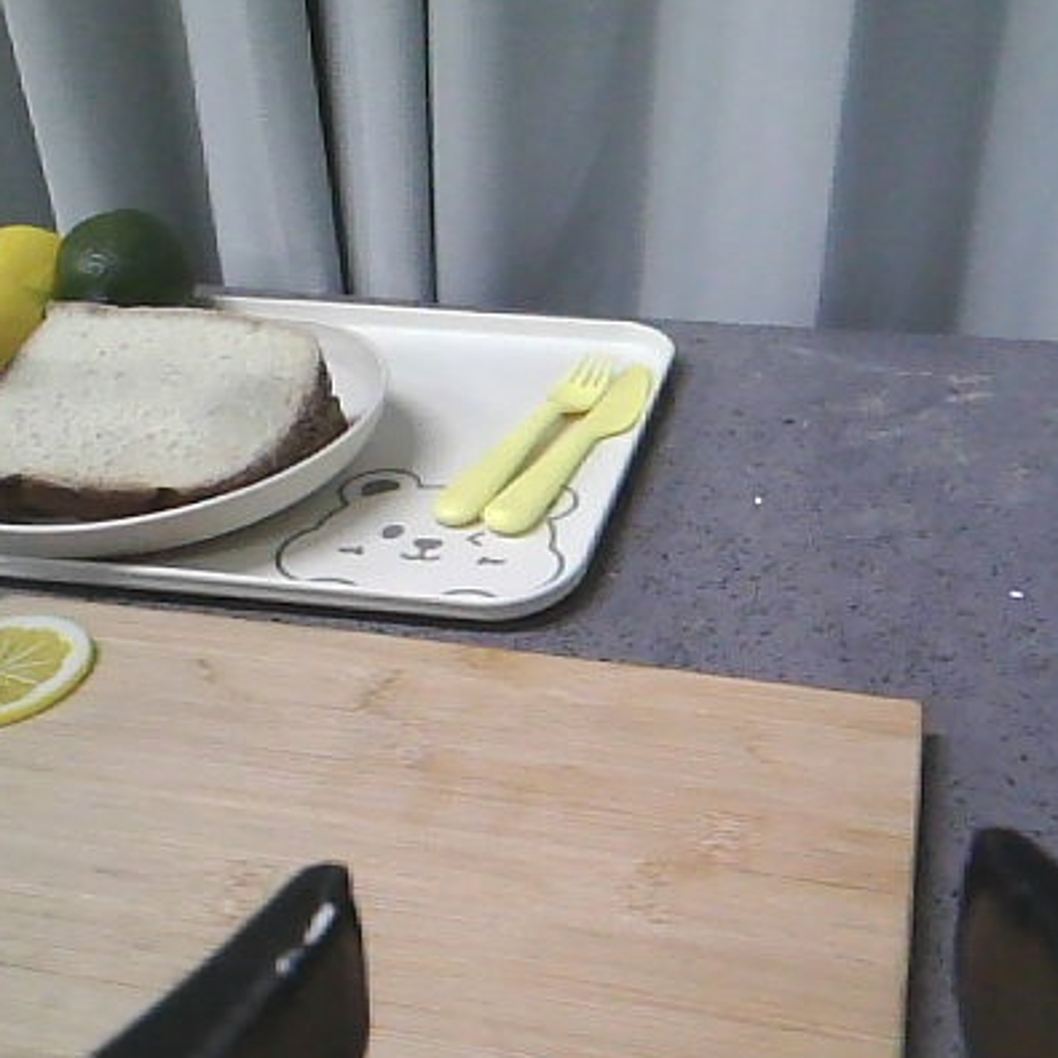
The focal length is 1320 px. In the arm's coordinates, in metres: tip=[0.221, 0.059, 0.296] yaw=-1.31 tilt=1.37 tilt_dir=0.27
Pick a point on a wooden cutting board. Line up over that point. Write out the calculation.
Wooden cutting board: pixel (633, 877)
Where the gripper would land: below the image
Error right in the image ~ -0.016 m
Error up in the image ~ 0.177 m
Image right, in the arm's axes = (cos(yaw), sin(yaw)) = (cos(-1.31), sin(-1.31)) = (0.258, -0.966)
Image up, in the arm's axes = (-sin(yaw), cos(yaw)) = (0.966, 0.258)
Move = error right * image right + error up * image up = -0.016 * (0.258, -0.966) + 0.177 * (0.966, 0.258) = (0.167, 0.061) m
Target = tip + move = (0.221, 0.059) + (0.167, 0.061) = (0.388, 0.120) m
Length of the move = sqrt(0.167**2 + 0.061**2) = 0.178 m
Lined up to begin with (within 0.02 m)? 0.178 >= 0.02, so no
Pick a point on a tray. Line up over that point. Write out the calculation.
Tray: pixel (365, 547)
Where the gripper would land: below the image
Error right in the image ~ -0.125 m
Error up in the image ~ 0.371 m
Image right, in the arm's axes = (cos(yaw), sin(yaw)) = (cos(-1.31), sin(-1.31)) = (0.258, -0.966)
Image up, in the arm's axes = (-sin(yaw), cos(yaw)) = (0.966, 0.258)
Move = error right * image right + error up * image up = -0.125 * (0.258, -0.966) + 0.371 * (0.966, 0.258) = (0.326, 0.216) m
Target = tip + move = (0.221, 0.059) + (0.326, 0.216) = (0.547, 0.275) m
Length of the move = sqrt(0.326**2 + 0.216**2) = 0.391 m
Lined up to begin with (within 0.02 m)? 0.391 >= 0.02, so no
